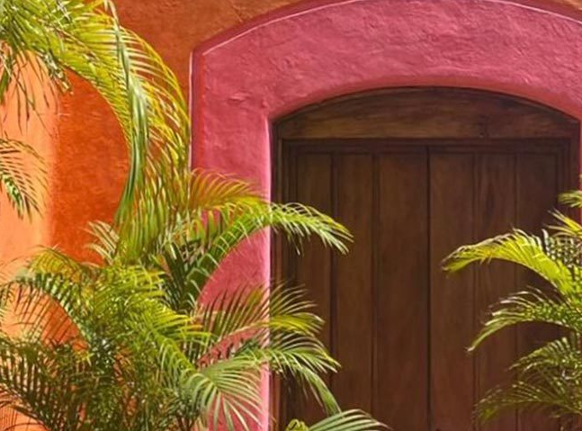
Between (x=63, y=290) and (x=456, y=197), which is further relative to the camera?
(x=456, y=197)

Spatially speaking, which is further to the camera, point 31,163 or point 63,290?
point 31,163

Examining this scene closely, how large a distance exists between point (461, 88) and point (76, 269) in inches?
87.7

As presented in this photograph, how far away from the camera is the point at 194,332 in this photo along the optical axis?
4859mm

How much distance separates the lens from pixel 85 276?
5070 millimetres

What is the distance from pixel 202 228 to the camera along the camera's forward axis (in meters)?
5.27

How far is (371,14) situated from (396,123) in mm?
535

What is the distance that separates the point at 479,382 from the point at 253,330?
1256 mm

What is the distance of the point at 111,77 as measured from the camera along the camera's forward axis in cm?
461

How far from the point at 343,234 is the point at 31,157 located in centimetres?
143

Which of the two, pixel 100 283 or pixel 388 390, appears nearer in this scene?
pixel 100 283

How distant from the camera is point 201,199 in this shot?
524cm

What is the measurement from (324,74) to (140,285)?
6.50ft

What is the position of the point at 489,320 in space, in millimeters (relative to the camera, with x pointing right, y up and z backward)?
(938, -498, -6313)

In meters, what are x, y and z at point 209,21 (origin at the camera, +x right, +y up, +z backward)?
(-0.39, 0.93, -6.49)

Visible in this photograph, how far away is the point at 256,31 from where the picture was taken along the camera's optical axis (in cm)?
647

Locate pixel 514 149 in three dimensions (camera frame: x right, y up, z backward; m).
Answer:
(1.09, 0.32, -6.49)

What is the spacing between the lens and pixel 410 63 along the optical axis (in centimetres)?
634

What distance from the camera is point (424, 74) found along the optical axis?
20.8 feet

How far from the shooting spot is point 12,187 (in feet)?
16.9

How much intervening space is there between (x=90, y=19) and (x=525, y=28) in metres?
2.51
